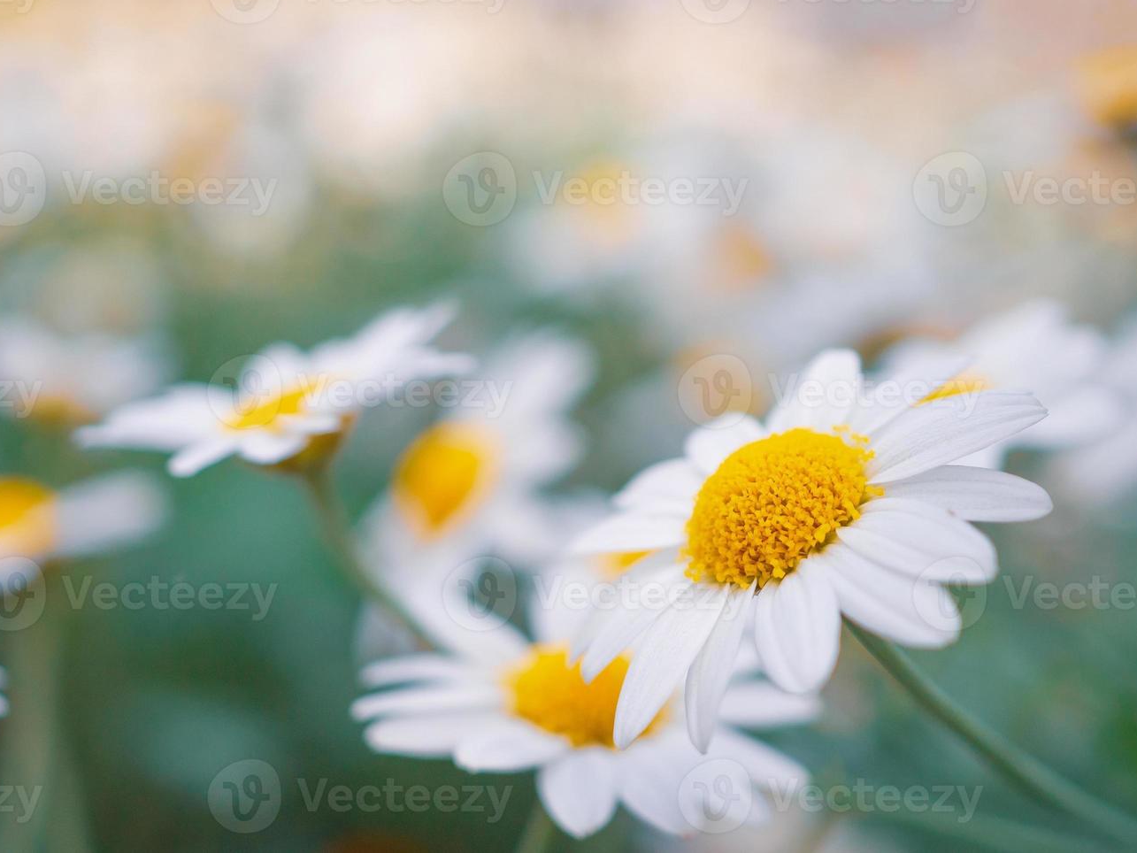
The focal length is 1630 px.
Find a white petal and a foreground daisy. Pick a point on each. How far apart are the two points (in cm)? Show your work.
White petal: pixel (948, 432), depth ≈ 10.3 cm
Foreground daisy: pixel (801, 539), depth ≈ 10.4 cm
Gap across the image ≈ 1.1 cm
Depth gap = 10.4 - 10.3 = 0.1 cm
Total distance = sqrt(gap across the image^2 + depth gap^2) = sqrt(1.1^2 + 0.1^2) = 1.1 cm
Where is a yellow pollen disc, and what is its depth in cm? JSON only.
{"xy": [776, 506], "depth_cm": 10.5}
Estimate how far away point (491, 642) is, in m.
0.129
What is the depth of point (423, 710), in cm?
12.0
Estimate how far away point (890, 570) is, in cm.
9.8
